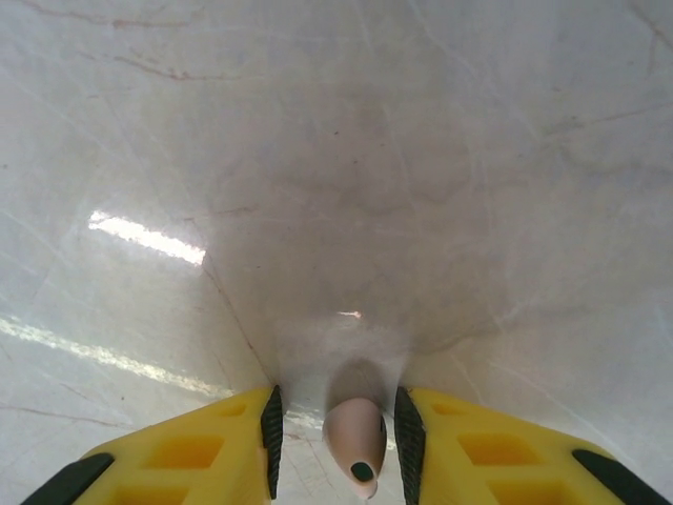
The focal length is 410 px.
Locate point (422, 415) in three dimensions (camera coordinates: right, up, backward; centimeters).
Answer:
(1.6, -2.9, -7.4)

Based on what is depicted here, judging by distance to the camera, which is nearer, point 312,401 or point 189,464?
point 189,464

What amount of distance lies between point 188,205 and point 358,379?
0.163 ft

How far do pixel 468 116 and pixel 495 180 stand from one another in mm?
12

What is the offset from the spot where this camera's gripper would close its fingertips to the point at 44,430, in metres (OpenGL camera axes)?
(-0.073, -0.009, -0.010)

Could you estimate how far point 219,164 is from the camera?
0.225ft

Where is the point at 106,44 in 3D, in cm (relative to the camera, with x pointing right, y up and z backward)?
(-3.3, 3.1, -6.1)

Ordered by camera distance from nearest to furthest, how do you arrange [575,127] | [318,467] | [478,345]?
[575,127]
[478,345]
[318,467]

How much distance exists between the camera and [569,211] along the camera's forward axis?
69 mm

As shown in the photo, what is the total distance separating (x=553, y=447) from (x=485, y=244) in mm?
33

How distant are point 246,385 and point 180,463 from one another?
2.3 cm

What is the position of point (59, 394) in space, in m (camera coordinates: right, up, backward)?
(-0.064, -0.033, -0.096)

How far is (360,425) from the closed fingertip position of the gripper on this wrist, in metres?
0.008

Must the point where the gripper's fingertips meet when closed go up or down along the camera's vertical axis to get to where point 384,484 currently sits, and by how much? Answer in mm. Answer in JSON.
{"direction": "down", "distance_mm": 24}

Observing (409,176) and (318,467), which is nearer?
(409,176)

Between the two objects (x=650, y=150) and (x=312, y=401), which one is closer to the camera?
(x=650, y=150)

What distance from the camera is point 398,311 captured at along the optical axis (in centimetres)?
8.0

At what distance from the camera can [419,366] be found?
8.6cm

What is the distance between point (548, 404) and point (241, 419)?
0.215 feet

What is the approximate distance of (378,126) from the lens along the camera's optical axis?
64 mm

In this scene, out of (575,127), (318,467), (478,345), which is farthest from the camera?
(318,467)

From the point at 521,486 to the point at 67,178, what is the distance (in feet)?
0.281

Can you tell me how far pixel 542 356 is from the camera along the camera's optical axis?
3.28 inches

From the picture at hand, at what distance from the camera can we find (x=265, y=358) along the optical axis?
8.7 centimetres

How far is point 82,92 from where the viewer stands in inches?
2.53

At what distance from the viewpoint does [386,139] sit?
0.214 ft

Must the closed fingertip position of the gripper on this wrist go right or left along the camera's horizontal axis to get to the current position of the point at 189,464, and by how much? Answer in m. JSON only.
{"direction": "left", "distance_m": 0.026}
